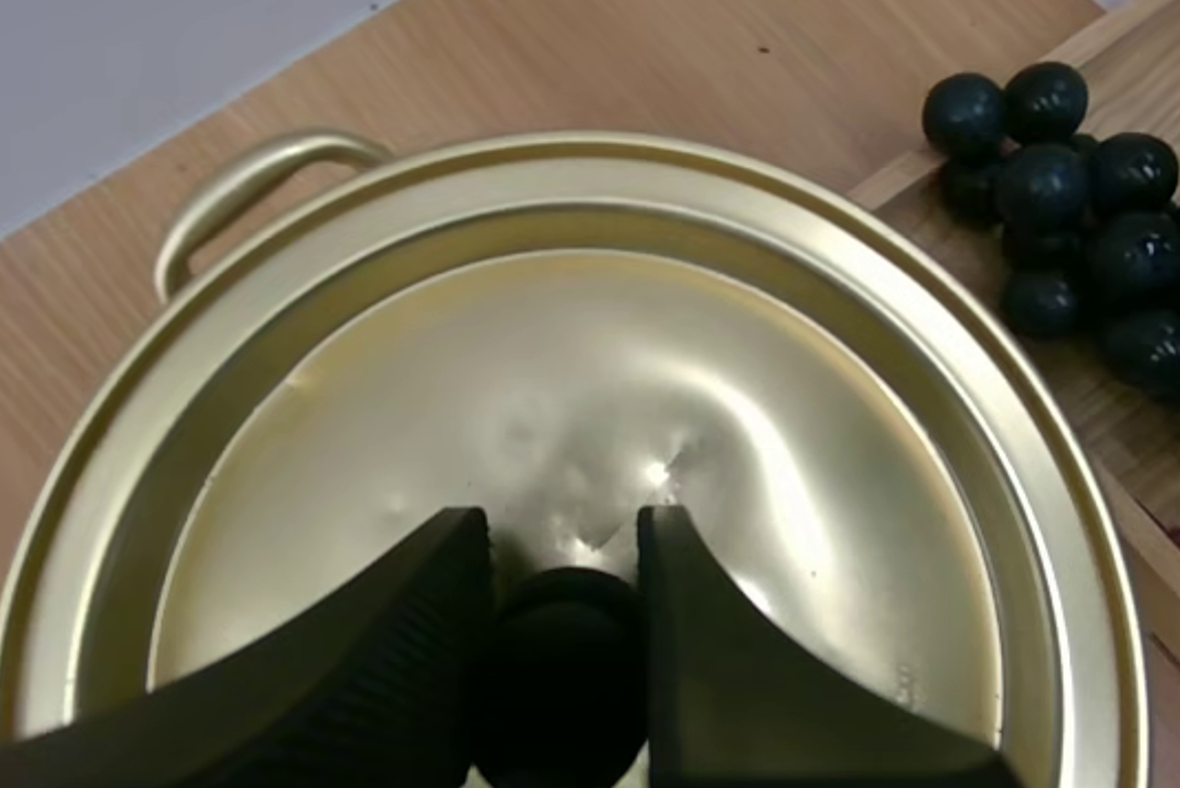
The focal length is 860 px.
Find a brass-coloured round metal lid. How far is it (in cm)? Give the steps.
Position in the image: (550, 332)
Opposite edges: (89, 413), (1112, 533)
Size in the image = sqrt((1112 - 89)**2 + (533 - 413)**2) = 1030 px
Physical size ~ 16.9 cm
Distance = focal length * physical size / size in the image = 860 * 16.9 / 1030 = 14.1 cm
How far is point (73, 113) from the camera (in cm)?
26.5
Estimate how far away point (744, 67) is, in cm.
26.4
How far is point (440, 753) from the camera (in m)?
0.101
